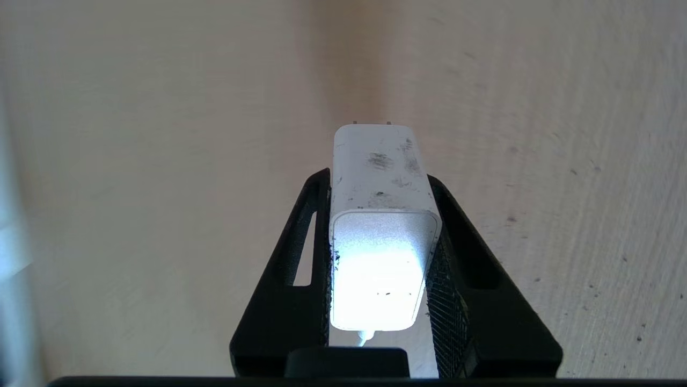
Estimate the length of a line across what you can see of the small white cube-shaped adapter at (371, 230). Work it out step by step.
True size: about 3.1 cm
Opposite edges: (329, 230), (440, 230)
Size in pixels = 440 - 329 = 111 px
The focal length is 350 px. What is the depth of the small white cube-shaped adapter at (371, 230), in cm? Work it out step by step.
Distance from the camera = focal length * true size / size in pixels = 350 * 3.1 / 111 = 9.8 cm
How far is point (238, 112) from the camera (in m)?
0.201
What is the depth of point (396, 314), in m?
0.115
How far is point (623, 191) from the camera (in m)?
0.182
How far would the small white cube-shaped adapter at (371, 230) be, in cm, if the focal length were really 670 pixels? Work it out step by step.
Distance from the camera = focal length * true size / size in pixels = 670 * 3.1 / 111 = 18.7 cm
